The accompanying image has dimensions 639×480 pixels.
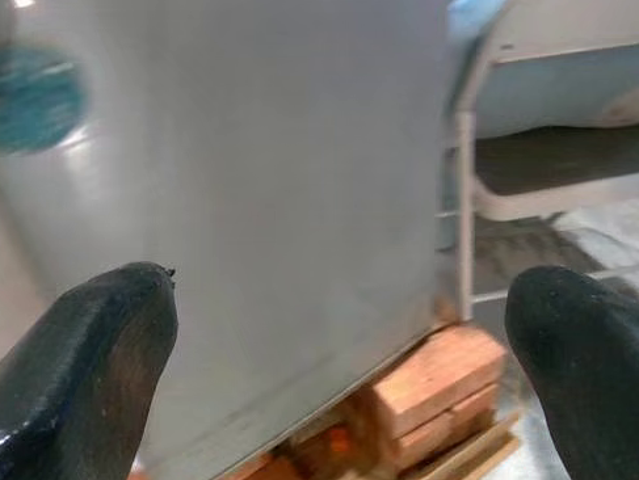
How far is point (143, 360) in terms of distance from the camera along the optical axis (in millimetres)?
84

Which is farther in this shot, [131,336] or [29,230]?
[29,230]

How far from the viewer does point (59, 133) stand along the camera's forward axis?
0.361 meters

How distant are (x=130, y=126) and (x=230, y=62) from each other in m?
0.094

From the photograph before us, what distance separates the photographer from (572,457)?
0.082m

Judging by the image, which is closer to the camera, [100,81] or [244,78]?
[100,81]

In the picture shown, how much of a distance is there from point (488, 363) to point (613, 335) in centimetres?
79.7

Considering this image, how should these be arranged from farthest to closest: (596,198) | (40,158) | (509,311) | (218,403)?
(596,198) > (218,403) > (40,158) > (509,311)

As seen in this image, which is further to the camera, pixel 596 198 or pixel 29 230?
pixel 596 198

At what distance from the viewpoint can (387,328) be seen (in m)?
0.770

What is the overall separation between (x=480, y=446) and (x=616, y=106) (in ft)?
1.947

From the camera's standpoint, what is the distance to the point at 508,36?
0.661 meters

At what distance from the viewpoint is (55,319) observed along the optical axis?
71mm

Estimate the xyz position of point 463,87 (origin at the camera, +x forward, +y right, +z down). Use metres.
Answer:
(0.736, 0.195, -0.207)

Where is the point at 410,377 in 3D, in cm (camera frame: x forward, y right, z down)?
(79.5, 13.5, 20.6)

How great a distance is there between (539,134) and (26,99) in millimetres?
796

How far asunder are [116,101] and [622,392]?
0.378 metres

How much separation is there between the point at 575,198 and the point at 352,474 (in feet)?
1.842

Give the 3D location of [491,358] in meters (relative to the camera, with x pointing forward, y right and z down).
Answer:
(0.818, 0.264, 0.184)

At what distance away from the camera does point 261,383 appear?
24.65 inches

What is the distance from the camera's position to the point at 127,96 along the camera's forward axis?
382mm

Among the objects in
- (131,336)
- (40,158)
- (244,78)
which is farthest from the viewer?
(244,78)

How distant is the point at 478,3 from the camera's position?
64.2 cm
